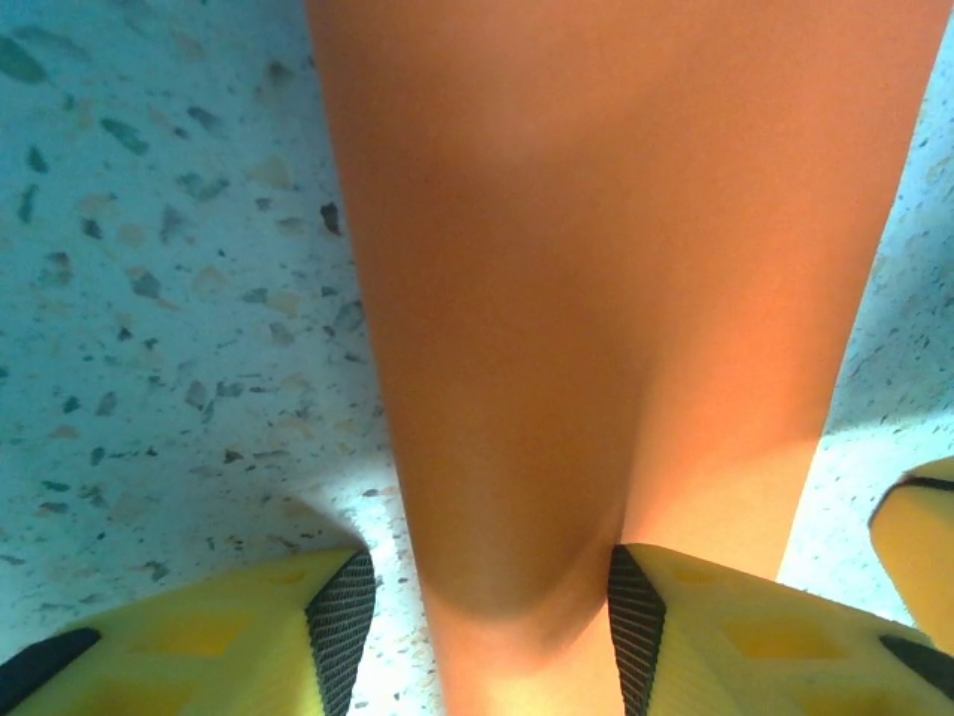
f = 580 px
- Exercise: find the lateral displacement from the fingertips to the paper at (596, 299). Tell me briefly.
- Should be 14 millimetres right.
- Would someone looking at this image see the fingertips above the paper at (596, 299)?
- No.
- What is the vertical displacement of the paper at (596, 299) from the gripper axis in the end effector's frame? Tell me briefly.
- About 45 millimetres up.
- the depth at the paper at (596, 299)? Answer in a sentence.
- The camera is 77 millimetres from the paper at (596, 299).
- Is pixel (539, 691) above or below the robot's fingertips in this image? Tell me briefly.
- Pixel (539, 691) appears below the robot's fingertips in the image.
